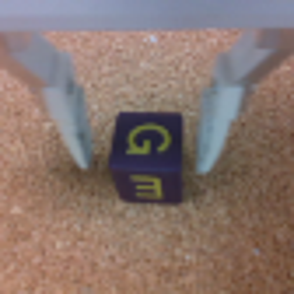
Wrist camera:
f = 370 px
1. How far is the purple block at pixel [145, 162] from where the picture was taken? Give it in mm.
165
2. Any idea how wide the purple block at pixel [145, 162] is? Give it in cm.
3.2
